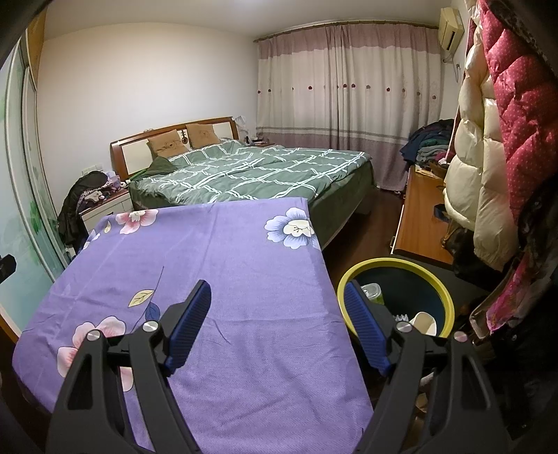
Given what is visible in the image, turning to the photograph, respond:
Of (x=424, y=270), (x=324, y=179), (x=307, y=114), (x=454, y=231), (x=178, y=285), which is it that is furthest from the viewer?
(x=307, y=114)

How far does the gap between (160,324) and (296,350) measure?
0.187 metres

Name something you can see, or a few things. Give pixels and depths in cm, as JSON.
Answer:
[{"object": "upright yellow-rimmed bin", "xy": [432, 279], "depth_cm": 34.2}]

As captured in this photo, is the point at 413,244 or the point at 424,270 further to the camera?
the point at 413,244

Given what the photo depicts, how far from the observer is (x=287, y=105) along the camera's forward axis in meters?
3.045

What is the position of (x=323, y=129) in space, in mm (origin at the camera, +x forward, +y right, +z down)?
(2911, 704, -1497)

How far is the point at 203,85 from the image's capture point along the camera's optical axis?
243.2 cm

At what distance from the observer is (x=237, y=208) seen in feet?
1.698

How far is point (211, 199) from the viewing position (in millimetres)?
1115

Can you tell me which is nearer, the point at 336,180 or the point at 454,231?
the point at 454,231

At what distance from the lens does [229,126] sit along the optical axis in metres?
2.984

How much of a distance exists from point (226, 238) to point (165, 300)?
18.5 centimetres

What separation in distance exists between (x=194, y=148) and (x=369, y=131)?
7.682ft

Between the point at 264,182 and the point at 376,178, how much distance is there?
207.0 centimetres

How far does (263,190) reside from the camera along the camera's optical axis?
111.9cm

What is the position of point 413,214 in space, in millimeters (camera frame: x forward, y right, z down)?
(855, 643, -67)

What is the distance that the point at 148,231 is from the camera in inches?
18.87

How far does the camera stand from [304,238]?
1.343 ft
